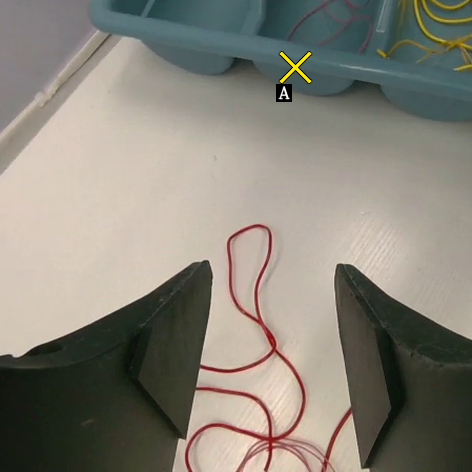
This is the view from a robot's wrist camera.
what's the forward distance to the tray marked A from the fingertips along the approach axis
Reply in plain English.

The gripper's remaining advance to be level with the tray marked A is 22.4 cm.

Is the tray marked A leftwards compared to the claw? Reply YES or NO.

NO.

